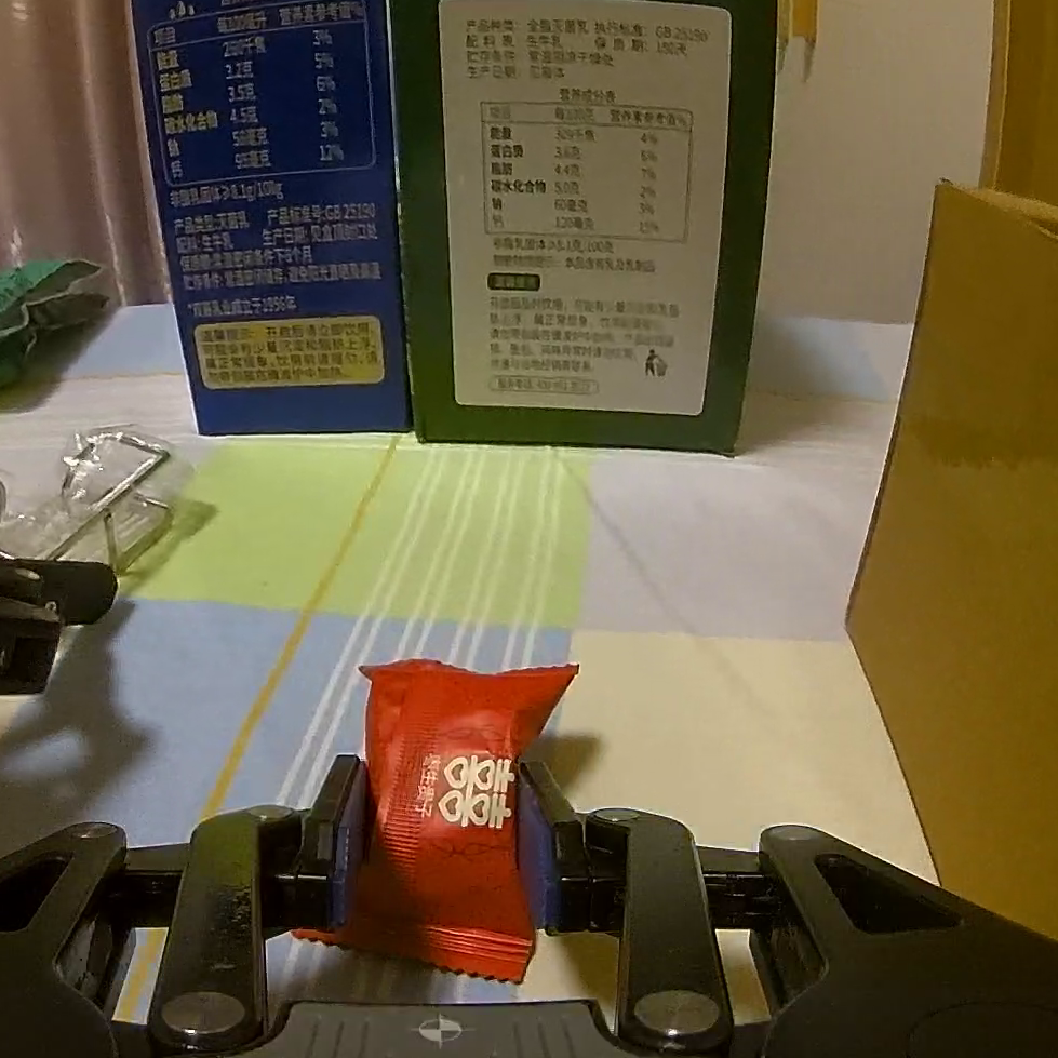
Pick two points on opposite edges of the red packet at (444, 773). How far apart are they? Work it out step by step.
True span: about 5.3 cm
Edge pixels: (411, 957), (463, 669)
Span in pixels = sqrt((463 - 411)^2 + (957 - 669)^2) = 293 px
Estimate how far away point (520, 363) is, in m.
0.285
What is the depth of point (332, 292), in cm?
28.4
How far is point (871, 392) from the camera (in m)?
0.342
